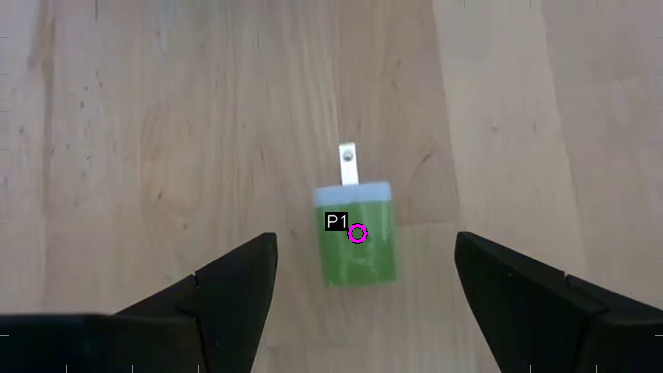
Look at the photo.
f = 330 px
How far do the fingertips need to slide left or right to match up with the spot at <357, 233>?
0.2 cm left.
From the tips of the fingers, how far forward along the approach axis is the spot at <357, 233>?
0.7 cm.
